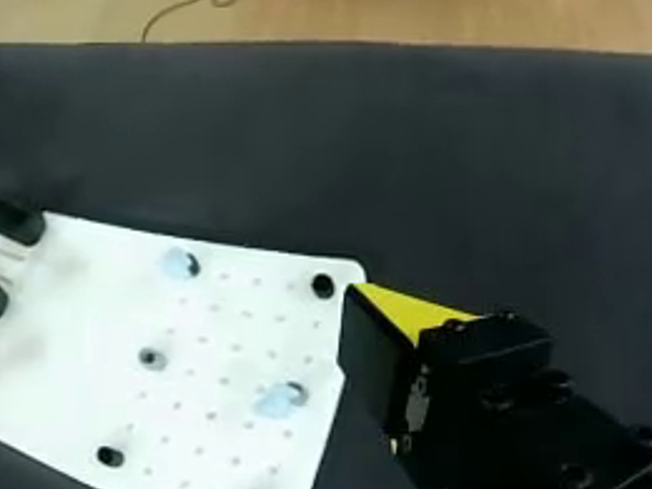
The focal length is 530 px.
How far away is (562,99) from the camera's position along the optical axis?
33.6 centimetres

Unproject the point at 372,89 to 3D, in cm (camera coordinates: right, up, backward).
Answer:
(3.5, 10.7, -36.5)

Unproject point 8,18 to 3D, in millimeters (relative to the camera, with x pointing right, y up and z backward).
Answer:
(-1342, 943, -1824)

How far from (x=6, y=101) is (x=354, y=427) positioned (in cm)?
41.3

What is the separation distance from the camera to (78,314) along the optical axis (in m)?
0.297

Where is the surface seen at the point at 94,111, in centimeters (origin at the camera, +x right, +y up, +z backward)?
(-18.7, 10.6, -39.2)

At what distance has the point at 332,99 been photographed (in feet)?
1.198

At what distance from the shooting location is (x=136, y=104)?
39.0 cm

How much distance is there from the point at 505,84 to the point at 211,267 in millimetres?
232

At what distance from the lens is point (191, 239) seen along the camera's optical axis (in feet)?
1.039

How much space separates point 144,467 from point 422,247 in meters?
0.191

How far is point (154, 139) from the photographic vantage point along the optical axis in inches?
14.53

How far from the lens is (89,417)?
0.265 meters

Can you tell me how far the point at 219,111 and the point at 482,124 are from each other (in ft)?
0.620

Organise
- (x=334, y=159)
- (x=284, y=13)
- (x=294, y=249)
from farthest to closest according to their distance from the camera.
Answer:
1. (x=284, y=13)
2. (x=334, y=159)
3. (x=294, y=249)

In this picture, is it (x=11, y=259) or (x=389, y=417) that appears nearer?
(x=389, y=417)

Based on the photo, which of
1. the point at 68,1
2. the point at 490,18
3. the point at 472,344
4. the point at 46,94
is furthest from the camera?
the point at 68,1

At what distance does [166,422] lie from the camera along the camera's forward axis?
10.34 inches

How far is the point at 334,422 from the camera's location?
263 millimetres

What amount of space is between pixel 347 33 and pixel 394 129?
1242 mm

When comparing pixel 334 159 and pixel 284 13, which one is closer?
pixel 334 159

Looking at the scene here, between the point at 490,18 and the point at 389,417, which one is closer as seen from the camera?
the point at 389,417
